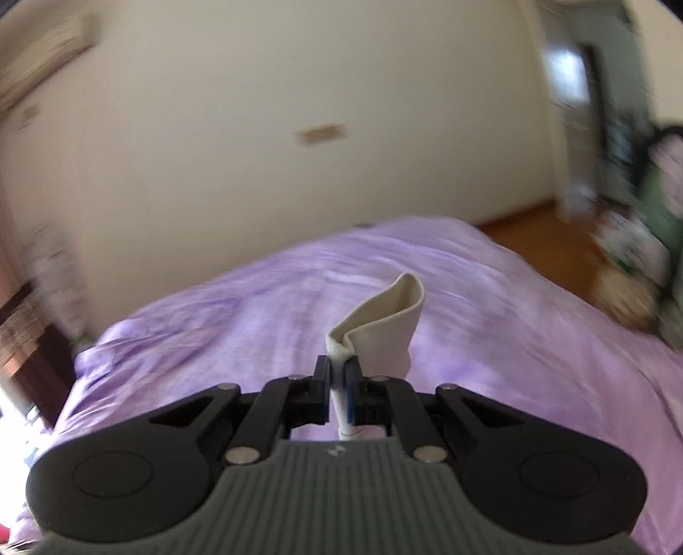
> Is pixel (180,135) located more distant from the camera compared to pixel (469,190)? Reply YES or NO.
NO.
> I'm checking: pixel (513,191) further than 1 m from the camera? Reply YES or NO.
YES.
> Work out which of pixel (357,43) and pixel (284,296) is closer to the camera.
Pixel (284,296).
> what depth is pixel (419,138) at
1.86 m.
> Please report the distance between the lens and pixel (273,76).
1.54 m.
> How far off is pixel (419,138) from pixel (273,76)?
0.99 m.
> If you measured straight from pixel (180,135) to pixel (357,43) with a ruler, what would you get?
1.19 m.
